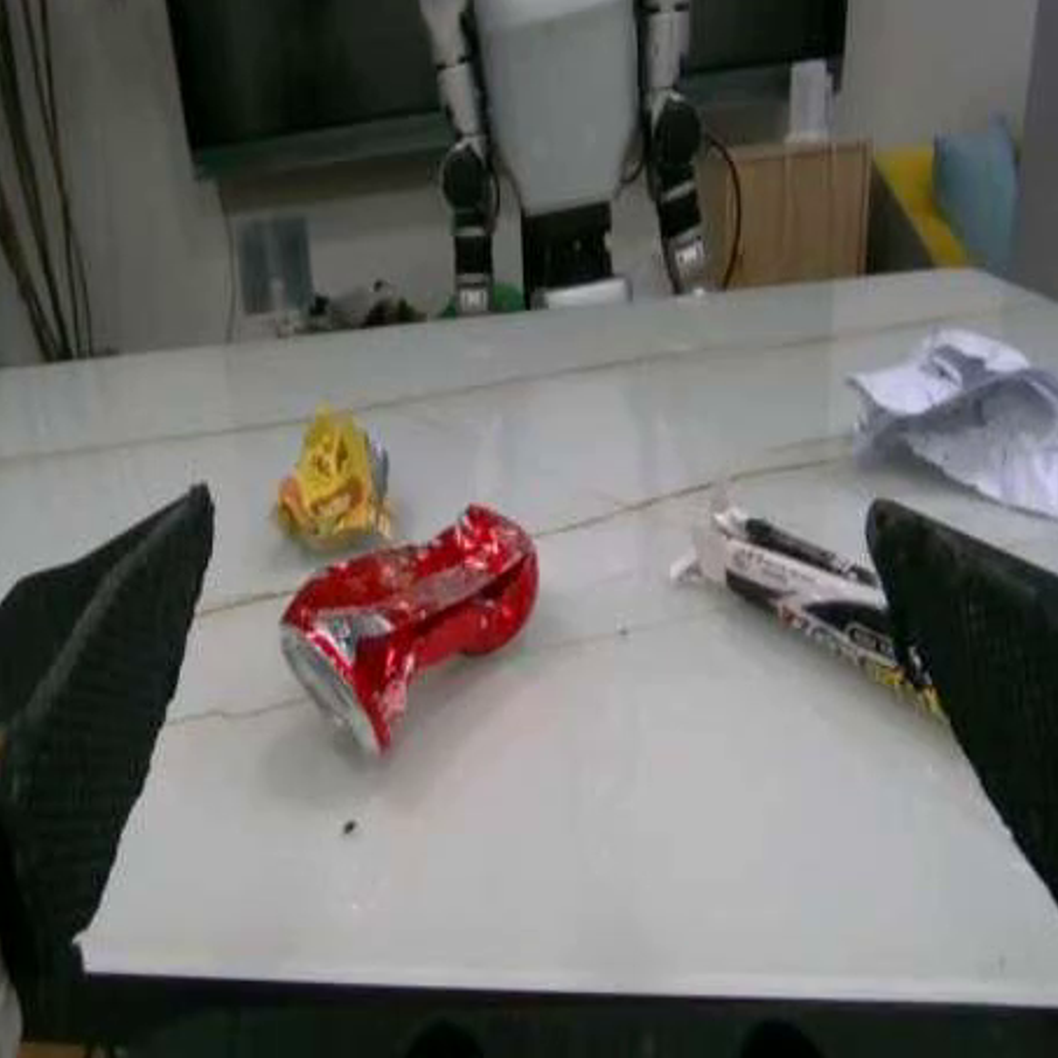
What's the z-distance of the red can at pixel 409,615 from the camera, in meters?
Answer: Seen from the camera, the red can at pixel 409,615 lies at a depth of 0.314 m.
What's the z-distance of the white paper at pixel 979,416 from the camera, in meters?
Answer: Seen from the camera, the white paper at pixel 979,416 lies at a depth of 0.430 m.
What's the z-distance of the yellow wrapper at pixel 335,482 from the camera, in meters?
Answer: Seen from the camera, the yellow wrapper at pixel 335,482 lies at a depth of 0.489 m.
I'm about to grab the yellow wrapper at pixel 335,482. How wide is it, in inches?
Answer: The width across the yellow wrapper at pixel 335,482 works out to 2.5 in.
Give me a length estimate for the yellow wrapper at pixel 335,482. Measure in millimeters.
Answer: In the real world, the longest dimension of the yellow wrapper at pixel 335,482 is about 94 mm.
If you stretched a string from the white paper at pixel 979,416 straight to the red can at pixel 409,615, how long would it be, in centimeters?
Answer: The white paper at pixel 979,416 and the red can at pixel 409,615 are 34.7 cm apart.
